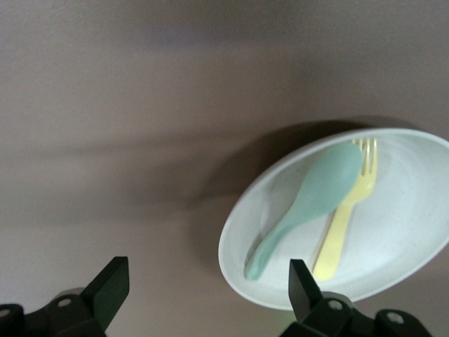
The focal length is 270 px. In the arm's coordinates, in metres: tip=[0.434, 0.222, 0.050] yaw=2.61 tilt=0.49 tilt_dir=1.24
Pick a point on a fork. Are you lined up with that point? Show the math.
Fork: at (327, 259)
Spot straight below the gripper: (204, 208)
Gap right in the image ≈ 0.113 m
Gap up in the image ≈ -0.072 m
Image right, in the arm's axes = (cos(yaw), sin(yaw)) = (cos(2.61), sin(2.61)) = (-0.862, 0.507)
Image up, in the arm's axes = (-sin(yaw), cos(yaw)) = (-0.507, -0.862)
Move = gap right * image right + gap up * image up = 0.113 * (-0.862, 0.507) + (-0.072) * (-0.507, -0.862) = (-0.061, 0.119) m
Goal = tip + move = (0.434, 0.222) + (-0.061, 0.119) = (0.373, 0.341) m
Length of the move = sqrt((-0.061)^2 + 0.119^2) = 0.134 m
Lined up (within 0.02 m)? 0.134 >= 0.02, so no
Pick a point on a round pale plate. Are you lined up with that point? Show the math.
Round pale plate: at (398, 228)
Spot straight below the gripper: (204, 208)
Gap right in the image ≈ 0.176 m
Gap up in the image ≈ -0.040 m
Image right, in the arm's axes = (cos(yaw), sin(yaw)) = (cos(2.61), sin(2.61)) = (-0.862, 0.507)
Image up, in the arm's axes = (-sin(yaw), cos(yaw)) = (-0.507, -0.862)
Move = gap right * image right + gap up * image up = 0.176 * (-0.862, 0.507) + (-0.040) * (-0.507, -0.862) = (-0.131, 0.124) m
Goal = tip + move = (0.434, 0.222) + (-0.131, 0.124) = (0.303, 0.346) m
Length of the move = sqrt((-0.131)^2 + 0.124^2) = 0.180 m
Lined up (within 0.02 m)? 0.180 >= 0.02, so no
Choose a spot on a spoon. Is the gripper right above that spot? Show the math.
Spoon: at (331, 178)
Spot straight below the gripper: (204, 208)
Gap right in the image ≈ 0.087 m
Gap up in the image ≈ 0.036 m
Image right, in the arm's axes = (cos(yaw), sin(yaw)) = (cos(2.61), sin(2.61)) = (-0.862, 0.507)
Image up, in the arm's axes = (-sin(yaw), cos(yaw)) = (-0.507, -0.862)
Move = gap right * image right + gap up * image up = 0.087 * (-0.862, 0.507) + 0.036 * (-0.507, -0.862) = (-0.093, 0.013) m
Goal = tip + move = (0.434, 0.222) + (-0.093, 0.013) = (0.341, 0.235) m
Length of the move = sqrt((-0.093)^2 + 0.013^2) = 0.094 m
Lined up (within 0.02 m)? 0.094 >= 0.02, so no
